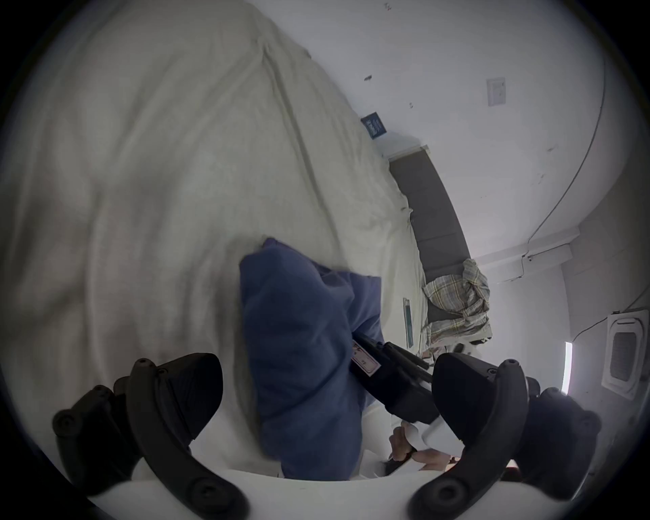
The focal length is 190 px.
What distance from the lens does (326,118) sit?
35.5 cm

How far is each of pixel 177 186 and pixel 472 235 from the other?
3.439 m

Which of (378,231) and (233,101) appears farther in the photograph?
(378,231)

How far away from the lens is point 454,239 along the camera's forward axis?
2.658 ft

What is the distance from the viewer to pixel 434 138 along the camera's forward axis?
101.6 centimetres

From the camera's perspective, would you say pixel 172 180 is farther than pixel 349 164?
No

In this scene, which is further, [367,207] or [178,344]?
[367,207]

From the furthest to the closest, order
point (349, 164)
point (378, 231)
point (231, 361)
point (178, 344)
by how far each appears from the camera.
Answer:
1. point (378, 231)
2. point (349, 164)
3. point (231, 361)
4. point (178, 344)

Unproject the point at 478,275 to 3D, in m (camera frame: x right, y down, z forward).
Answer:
(0.655, 0.063, 0.658)

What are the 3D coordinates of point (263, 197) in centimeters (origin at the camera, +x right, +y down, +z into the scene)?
(-5.4, -5.5, 15.8)

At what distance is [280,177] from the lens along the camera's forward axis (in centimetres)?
18.2

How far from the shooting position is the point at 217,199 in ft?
0.381

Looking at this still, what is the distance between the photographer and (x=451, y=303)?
2.346 feet

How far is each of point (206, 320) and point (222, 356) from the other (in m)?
0.025

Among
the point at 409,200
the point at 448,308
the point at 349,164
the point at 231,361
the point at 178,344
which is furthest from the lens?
the point at 409,200

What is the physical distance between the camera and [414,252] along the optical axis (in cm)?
82.4

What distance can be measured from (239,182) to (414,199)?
105.3 cm

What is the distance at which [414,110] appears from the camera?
83.6 centimetres

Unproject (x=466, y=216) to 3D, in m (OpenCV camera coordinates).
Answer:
(1.758, -0.554, 1.958)

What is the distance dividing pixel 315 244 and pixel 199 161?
0.472 ft

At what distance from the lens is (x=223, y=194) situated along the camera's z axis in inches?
4.76

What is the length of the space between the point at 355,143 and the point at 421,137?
896 mm

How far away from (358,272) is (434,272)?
694 mm
